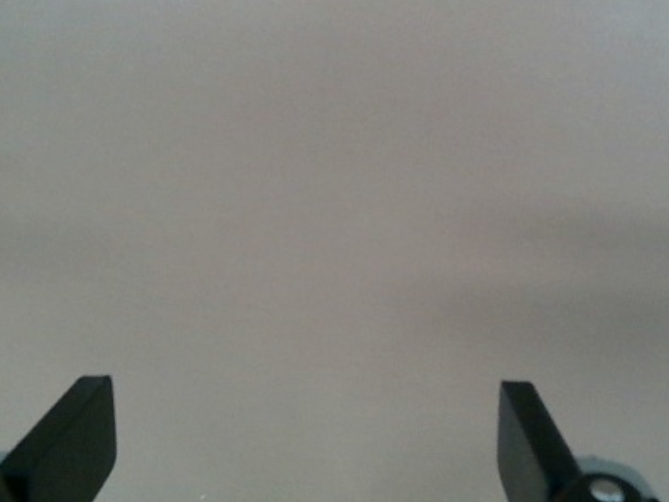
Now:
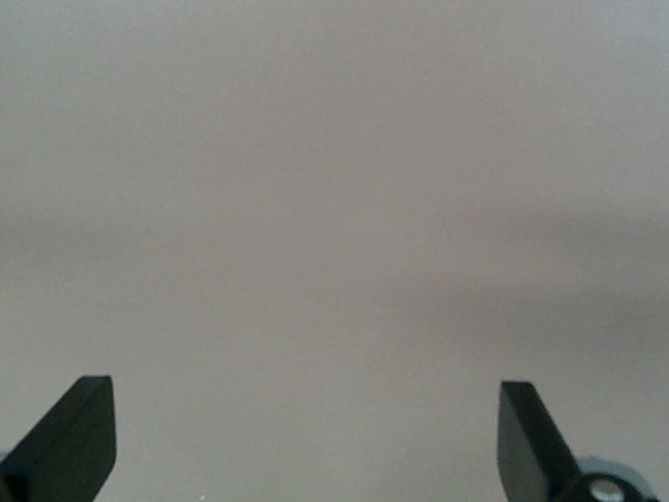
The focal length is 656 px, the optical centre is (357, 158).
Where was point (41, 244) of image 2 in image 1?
[41, 243]
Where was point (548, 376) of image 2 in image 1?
[548, 375]
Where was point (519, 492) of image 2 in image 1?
on the gripper
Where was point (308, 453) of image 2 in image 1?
[308, 453]
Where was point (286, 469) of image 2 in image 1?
[286, 468]
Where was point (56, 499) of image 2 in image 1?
on the gripper
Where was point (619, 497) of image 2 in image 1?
on the gripper
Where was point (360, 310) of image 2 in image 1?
[361, 309]
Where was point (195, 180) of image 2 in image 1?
[195, 179]
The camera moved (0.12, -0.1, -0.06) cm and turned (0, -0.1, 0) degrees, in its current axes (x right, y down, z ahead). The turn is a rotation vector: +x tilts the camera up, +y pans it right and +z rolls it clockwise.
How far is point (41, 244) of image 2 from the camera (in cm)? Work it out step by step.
In image 1: (41, 243)
Lens distortion: small
Without the rotation = (41, 243) rotated by (0, 0.1, 0) degrees = (42, 243)
Parallax in x = 42 − 41 = 1 px, too small to triangulate
Depth ≈ 59.6 cm
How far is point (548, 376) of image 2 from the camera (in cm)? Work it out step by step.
In image 1: (548, 375)
Lens distortion: small
Without the rotation = (548, 375) rotated by (0, 0.1, 0) degrees = (549, 375)
Parallax in x = 549 − 548 = 1 px, too small to triangulate
Depth ≈ 61.6 cm
